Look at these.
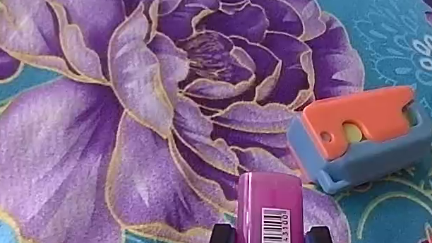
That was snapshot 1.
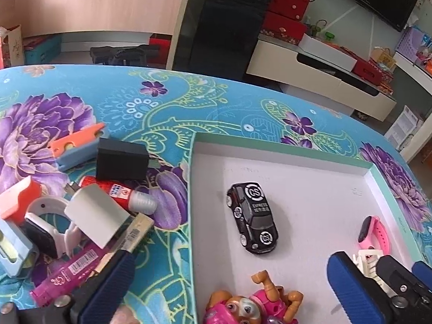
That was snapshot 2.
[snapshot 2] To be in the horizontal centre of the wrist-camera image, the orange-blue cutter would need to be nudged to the right.
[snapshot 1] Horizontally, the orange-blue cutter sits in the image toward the right.
